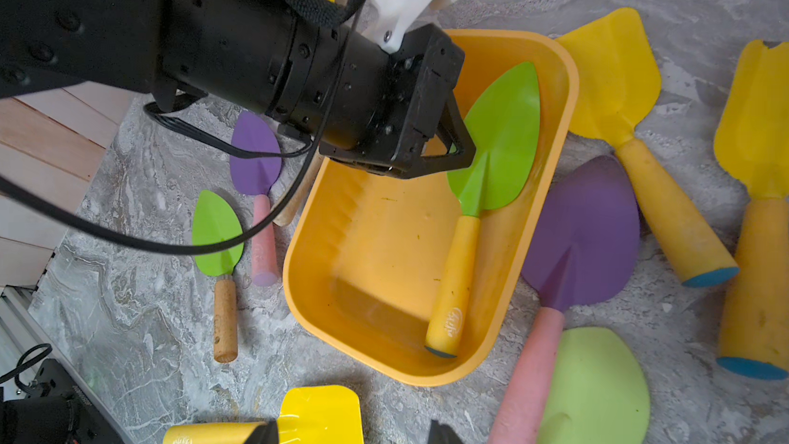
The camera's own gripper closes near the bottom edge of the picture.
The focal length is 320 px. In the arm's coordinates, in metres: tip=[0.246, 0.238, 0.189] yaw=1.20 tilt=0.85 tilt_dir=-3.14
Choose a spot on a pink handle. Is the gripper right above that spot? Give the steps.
Pink handle: pixel (516, 424)
Going straight down, the gripper lands at: (444, 396)
Gap right in the image ≈ 0.050 m
Gap up in the image ≈ -0.013 m
Image right, in the arm's axes = (cos(yaw), sin(yaw)) = (cos(1.20), sin(1.20)) = (0.362, 0.932)
Image up, in the arm's axes = (-sin(yaw), cos(yaw)) = (-0.932, 0.362)
Move = gap right × image right + gap up × image up = 0.050 × (0.362, 0.932) + (-0.013) × (-0.932, 0.362) = (0.030, 0.042) m
New position = tip + move = (0.246, 0.238) + (0.030, 0.042) = (0.276, 0.280) m
Length of the move = √(0.030² + 0.042²) = 0.052 m
Lined up (within 0.02 m)? 0.052 ≥ 0.02, so no
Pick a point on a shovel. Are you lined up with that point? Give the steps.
Shovel: pixel (608, 45)
Going straight down, the gripper lands at: (444, 396)
Gap right in the image ≈ 0.150 m
Gap up in the image ≈ 0.246 m
Image right, in the arm's axes = (cos(yaw), sin(yaw)) = (cos(1.20), sin(1.20)) = (0.362, 0.932)
Image up, in the arm's axes = (-sin(yaw), cos(yaw)) = (-0.932, 0.362)
Move = gap right × image right + gap up × image up = 0.150 × (0.362, 0.932) + 0.246 × (-0.932, 0.362) = (-0.175, 0.229) m
New position = tip + move = (0.246, 0.238) + (-0.175, 0.229) = (0.071, 0.467) m
Length of the move = √((-0.175)² + 0.229²) = 0.288 m
Lined up (within 0.02 m)? 0.288 ≥ 0.02, so no
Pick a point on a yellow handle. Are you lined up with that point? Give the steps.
Yellow handle: pixel (700, 258)
Going straight down, the gripper lands at: (444, 396)
Gap right in the image ≈ 0.161 m
Gap up in the image ≈ 0.079 m
Image right, in the arm's axes = (cos(yaw), sin(yaw)) = (cos(1.20), sin(1.20)) = (0.362, 0.932)
Image up, in the arm's axes = (-sin(yaw), cos(yaw)) = (-0.932, 0.362)
Move = gap right × image right + gap up × image up = 0.161 × (0.362, 0.932) + 0.079 × (-0.932, 0.362) = (-0.015, 0.179) m
New position = tip + move = (0.246, 0.238) + (-0.015, 0.179) = (0.231, 0.417) m
Length of the move = √((-0.015)² + 0.179²) = 0.180 m
Lined up (within 0.02 m)? 0.180 ≥ 0.02, so no
